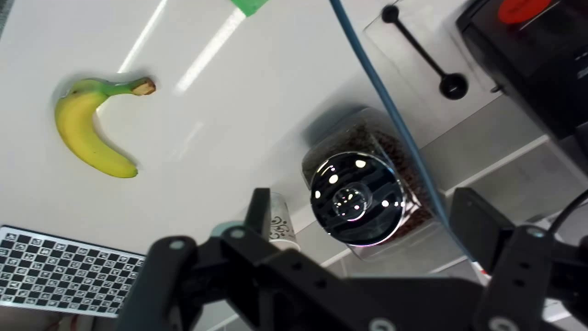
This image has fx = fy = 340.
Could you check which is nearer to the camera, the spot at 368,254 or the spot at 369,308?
The spot at 369,308.
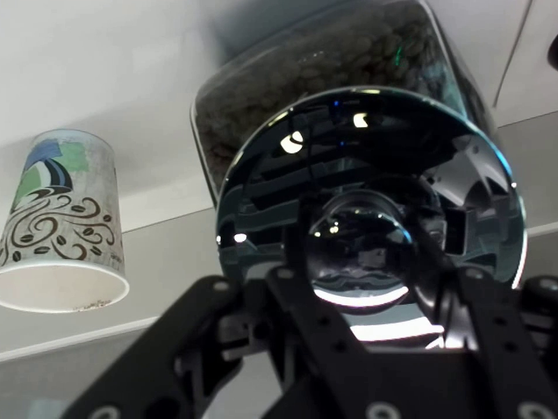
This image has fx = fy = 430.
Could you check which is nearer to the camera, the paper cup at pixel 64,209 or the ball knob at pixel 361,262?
The ball knob.
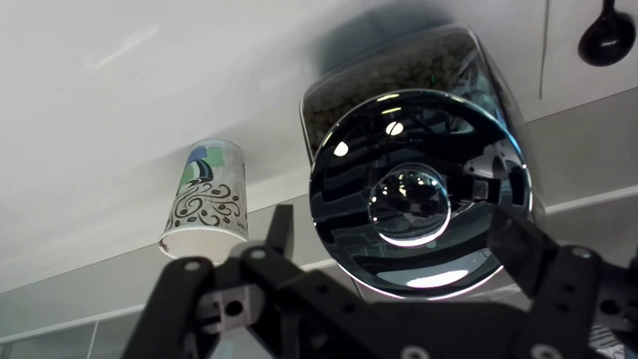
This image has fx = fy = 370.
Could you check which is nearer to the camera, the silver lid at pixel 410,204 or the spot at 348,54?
The silver lid at pixel 410,204.
